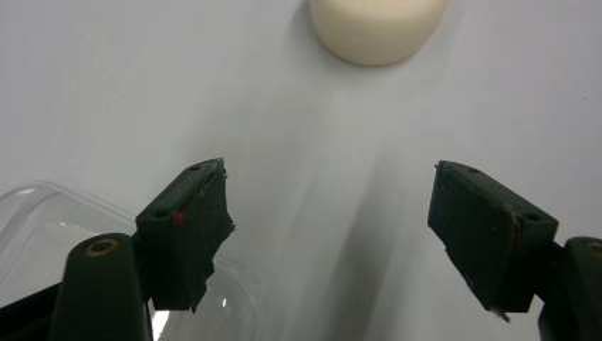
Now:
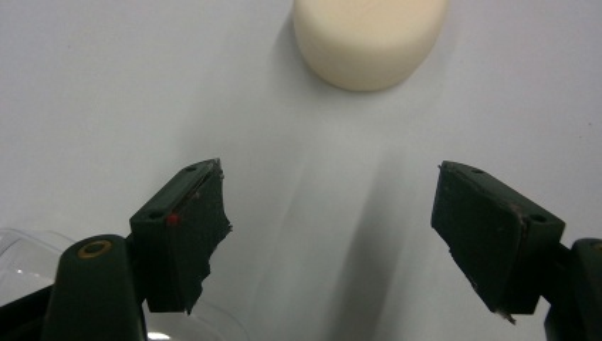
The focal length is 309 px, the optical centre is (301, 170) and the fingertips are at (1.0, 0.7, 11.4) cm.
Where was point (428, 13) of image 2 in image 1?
out of view
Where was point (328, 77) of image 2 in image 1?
[339, 51]
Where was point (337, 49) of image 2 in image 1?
[349, 19]
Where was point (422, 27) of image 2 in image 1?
[429, 0]
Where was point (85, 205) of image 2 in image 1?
[111, 167]
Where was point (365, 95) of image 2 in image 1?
[374, 70]
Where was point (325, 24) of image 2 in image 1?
out of view
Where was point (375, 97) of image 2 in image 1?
[383, 72]
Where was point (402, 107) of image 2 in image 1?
[408, 83]
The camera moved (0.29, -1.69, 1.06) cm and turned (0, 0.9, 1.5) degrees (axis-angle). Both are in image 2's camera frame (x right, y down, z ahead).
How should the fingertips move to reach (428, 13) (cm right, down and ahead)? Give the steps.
In image 1: out of view, so can't triangulate
Depth by eye ≈ 12.0 cm
Right of the camera = (x − centre x) × depth / focal length = (428 − 301) × 12.0 / 309 = 4.9 cm
Down from the camera = (y − centre y) × depth / focal length = (13 − 170) × 12.0 / 309 = -6.1 cm
Offset = (right, down, depth) − fingertips = (4.9, -6.1, 12.0) − (1.0, 0.7, 11.4) = (3.9, -6.8, 0.6) cm
Is that point where the fingertips would close? no
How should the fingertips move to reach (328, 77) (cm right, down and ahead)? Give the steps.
In image 1: (339, 51)
Lens distortion: small
Without the rotation = (339, 51) rotated by (0, -0.9, -1.5) degrees = (331, 50)
Shift in y = 50 − 77 = -27 px
Pixels from centre = 50 − 170 = -120 px
Depth = (focal length × move down − pixels from centre × move ahead) / shift = (309 × (-1.69) − (-120) × 1.06) / (-27) = (-522.21 − (-127.2)) / (-27) = -395.01 / (-27) = 14.6 cm
Right of the camera = (x − centre x) × depth / focal length = (328 − 301) × 14.6 / 309 = 1.3 cm
Down from the camera = (y − centre y) × depth / focal length = (77 − 170) × 14.6 / 309 = -4.4 cm
Offset = (right, down, depth) − fingertips = (1.3, -4.4, 14.6) − (1.0, 0.7, 11.4) = (0.3, -5.1, 3.2) cm
Is that point where the fingertips would close? no
